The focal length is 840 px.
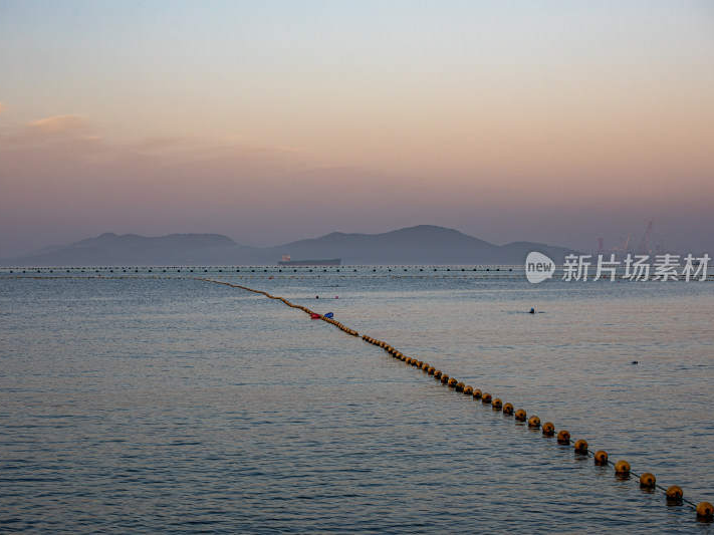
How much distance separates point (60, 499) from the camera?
16988mm

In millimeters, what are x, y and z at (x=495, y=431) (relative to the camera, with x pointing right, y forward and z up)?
(3875, 23644, -4580)

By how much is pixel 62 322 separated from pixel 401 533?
177ft

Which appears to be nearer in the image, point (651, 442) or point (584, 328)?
point (651, 442)

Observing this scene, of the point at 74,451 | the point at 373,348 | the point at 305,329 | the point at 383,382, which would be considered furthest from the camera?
the point at 305,329

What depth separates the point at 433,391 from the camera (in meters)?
30.3

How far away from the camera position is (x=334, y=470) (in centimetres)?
1892

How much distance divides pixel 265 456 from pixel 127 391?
1127 cm

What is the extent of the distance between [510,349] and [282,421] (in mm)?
21644

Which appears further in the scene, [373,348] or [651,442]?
[373,348]

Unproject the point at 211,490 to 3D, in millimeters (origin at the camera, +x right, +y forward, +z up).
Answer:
(-3021, 17463, -4626)

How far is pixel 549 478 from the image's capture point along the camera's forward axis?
61.6ft

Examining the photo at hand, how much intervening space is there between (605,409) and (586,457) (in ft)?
20.6

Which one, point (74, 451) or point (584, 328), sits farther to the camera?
point (584, 328)

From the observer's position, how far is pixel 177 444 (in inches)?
850

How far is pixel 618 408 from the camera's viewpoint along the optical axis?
26808 millimetres

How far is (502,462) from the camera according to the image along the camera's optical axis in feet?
65.7

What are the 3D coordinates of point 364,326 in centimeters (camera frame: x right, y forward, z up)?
(49, 5907, -415)

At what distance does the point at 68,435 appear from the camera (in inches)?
894

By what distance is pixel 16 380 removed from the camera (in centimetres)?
3262

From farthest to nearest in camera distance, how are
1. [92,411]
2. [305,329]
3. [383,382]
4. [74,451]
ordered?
[305,329], [383,382], [92,411], [74,451]

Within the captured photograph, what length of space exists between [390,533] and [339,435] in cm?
768

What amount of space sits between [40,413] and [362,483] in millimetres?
12556
